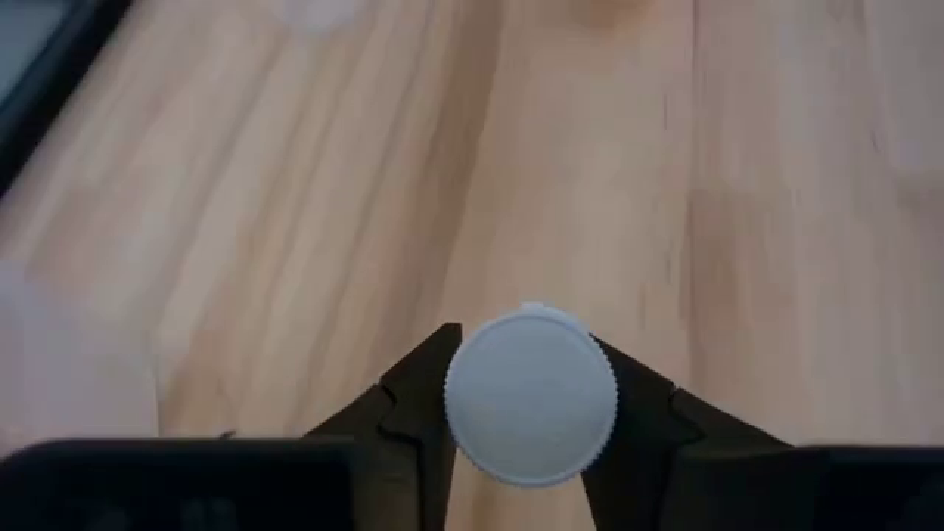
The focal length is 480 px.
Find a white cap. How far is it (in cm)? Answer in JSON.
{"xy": [528, 378], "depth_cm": 7.4}
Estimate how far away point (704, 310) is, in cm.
21.2
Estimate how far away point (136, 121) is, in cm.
29.4
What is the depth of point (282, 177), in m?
0.265
